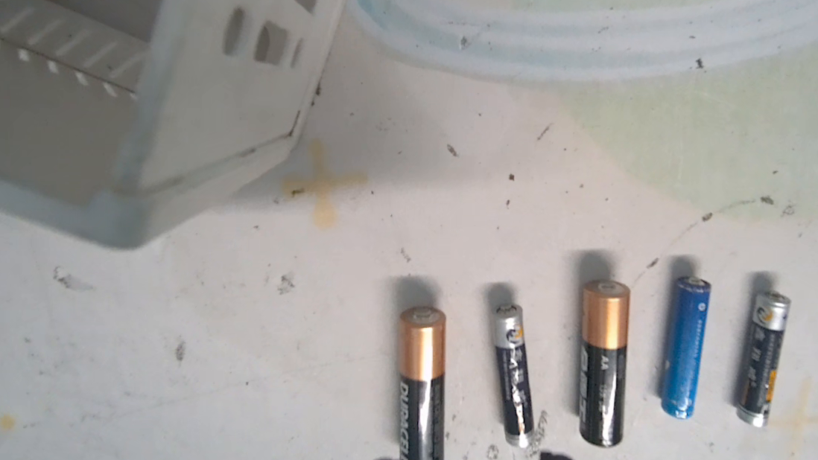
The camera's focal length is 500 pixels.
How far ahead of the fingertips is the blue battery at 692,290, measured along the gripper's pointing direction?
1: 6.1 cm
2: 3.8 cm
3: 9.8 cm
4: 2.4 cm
1
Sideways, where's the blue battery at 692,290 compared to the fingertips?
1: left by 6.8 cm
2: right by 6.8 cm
2
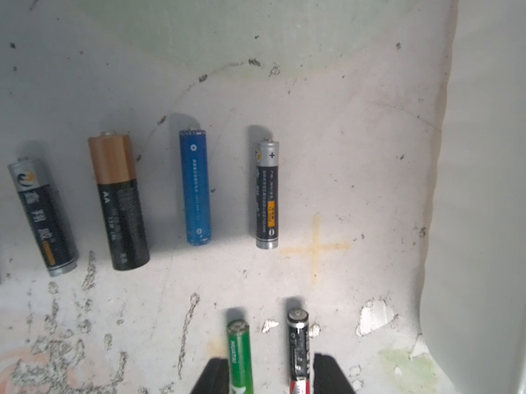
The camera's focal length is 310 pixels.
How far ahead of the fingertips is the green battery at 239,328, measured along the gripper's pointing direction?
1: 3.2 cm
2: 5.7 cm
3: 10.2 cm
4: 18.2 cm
1
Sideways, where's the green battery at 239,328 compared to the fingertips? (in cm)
left by 1.5 cm
